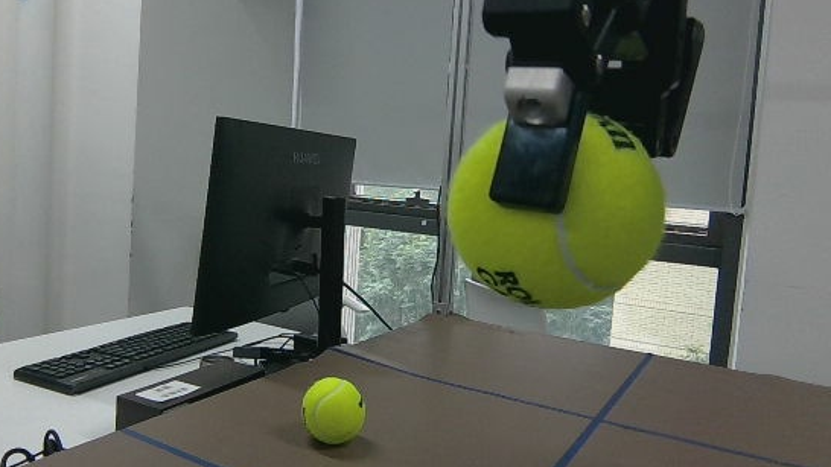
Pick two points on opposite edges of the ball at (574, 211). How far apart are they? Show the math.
Actual span ≈ 6.4 cm
Edges: (450, 222), (663, 204)
Apparent span = √((663 − 450)² + (222 − 204)²) = 214 px
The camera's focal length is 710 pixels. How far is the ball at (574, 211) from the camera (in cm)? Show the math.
Depth = focal length × actual span / apparent span = 710 × 6.4 / 214 = 21.2 cm
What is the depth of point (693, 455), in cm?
77.5
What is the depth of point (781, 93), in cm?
203.6
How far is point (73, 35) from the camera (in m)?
2.41
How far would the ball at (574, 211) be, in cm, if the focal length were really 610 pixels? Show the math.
Depth = focal length × actual span / apparent span = 610 × 6.4 / 214 = 18.2 cm
